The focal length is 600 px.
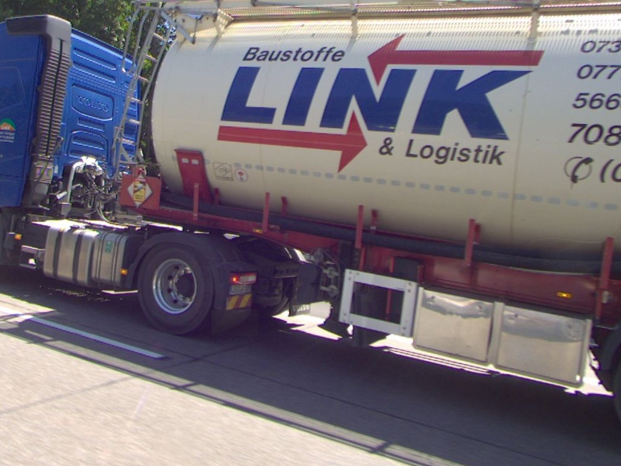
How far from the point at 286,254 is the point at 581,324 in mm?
3236

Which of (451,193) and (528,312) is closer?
(528,312)

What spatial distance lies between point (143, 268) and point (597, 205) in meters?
4.62

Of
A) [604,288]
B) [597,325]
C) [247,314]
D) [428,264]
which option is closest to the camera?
[597,325]

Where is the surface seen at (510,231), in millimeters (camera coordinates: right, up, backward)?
(1799, 23, -5837)

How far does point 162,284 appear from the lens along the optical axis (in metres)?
6.81

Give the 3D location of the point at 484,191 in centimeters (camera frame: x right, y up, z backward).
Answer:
(153, 36, -566)

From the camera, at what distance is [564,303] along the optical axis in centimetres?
579

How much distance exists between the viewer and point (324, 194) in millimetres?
6394

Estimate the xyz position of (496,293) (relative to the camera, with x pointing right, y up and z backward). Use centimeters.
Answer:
(172, -55, -603)

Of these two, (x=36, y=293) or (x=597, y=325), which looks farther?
(x=36, y=293)

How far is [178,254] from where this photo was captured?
22.2ft

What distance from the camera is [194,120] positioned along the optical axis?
728 centimetres

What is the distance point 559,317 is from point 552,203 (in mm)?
968

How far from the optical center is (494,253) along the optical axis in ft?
19.4

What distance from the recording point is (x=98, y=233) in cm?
759

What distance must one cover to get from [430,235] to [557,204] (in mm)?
1223

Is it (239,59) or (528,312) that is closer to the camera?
(528,312)

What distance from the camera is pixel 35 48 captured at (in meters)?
7.78

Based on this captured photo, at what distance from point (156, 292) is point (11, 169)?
2.92 metres

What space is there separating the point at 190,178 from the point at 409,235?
285 cm

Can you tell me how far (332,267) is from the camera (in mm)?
7751

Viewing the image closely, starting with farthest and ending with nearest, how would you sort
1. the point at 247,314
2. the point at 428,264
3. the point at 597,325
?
1. the point at 247,314
2. the point at 428,264
3. the point at 597,325
